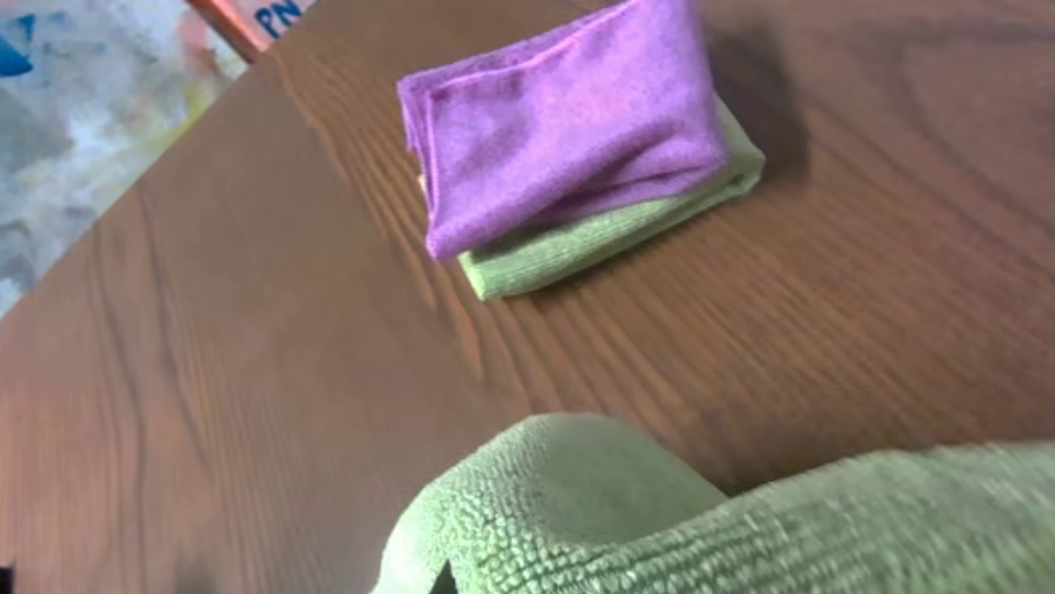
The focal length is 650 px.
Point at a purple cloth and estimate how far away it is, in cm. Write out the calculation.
Location: (562, 129)
Edges: (422, 162), (710, 81)
Size in pixels = sqrt((710 - 422)^2 + (162 - 81)^2) = 299 px
True size ≈ 14.3 cm
Depth = focal length * true size / size in pixels = 650 * 14.3 / 299 = 31.1 cm
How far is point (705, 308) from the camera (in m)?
0.29
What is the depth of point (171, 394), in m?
0.48
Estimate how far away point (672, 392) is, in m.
0.28
